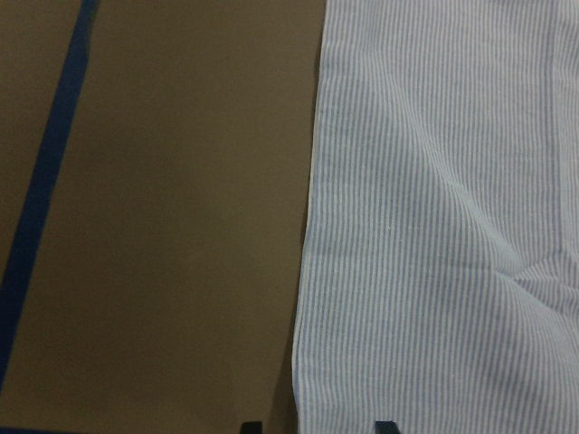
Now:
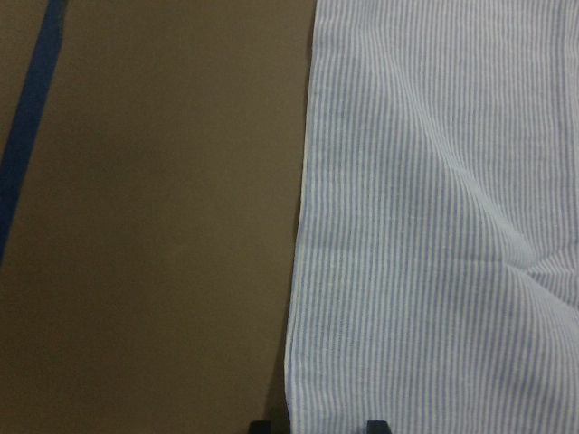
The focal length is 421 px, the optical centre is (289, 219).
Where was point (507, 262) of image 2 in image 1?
[495, 269]
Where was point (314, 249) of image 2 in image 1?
[319, 255]
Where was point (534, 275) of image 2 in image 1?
[520, 281]
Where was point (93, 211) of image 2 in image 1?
[118, 218]
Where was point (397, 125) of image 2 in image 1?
[397, 141]
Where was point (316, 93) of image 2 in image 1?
[322, 111]
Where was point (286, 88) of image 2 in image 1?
[295, 106]
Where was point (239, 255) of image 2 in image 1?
[250, 260]
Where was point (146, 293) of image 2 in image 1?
[165, 294]
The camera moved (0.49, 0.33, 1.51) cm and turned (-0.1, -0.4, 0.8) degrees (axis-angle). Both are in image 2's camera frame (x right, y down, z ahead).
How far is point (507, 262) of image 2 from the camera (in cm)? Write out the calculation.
Match in image 1: (495, 269)
Lens distortion: small
With the camera's turn undone = (495, 269) rotated by (0.1, 0.4, -0.8) degrees = (499, 266)
Parallax in x = 499 − 507 = -8 px, too small to triangulate
Depth ≈ 17.4 cm
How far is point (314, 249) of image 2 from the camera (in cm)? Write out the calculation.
Match in image 1: (319, 255)
Lens distortion: small
With the camera's turn undone = (319, 255) rotated by (0.1, 0.4, -0.8) degrees = (322, 254)
Parallax in x = 322 − 314 = 8 px, too small to triangulate
Depth ≈ 17.2 cm
